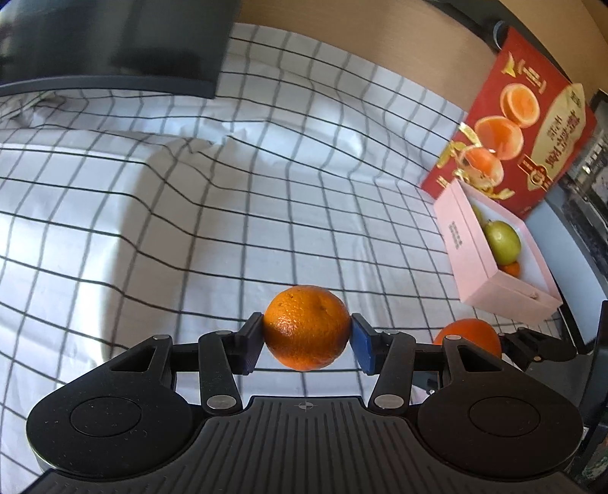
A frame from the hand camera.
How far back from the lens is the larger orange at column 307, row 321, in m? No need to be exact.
0.12

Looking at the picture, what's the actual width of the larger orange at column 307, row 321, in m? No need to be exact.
0.04

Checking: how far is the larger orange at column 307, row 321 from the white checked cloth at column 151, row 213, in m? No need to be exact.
0.18

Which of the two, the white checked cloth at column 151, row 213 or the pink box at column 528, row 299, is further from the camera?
pink box

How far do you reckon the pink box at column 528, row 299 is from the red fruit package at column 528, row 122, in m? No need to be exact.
0.28

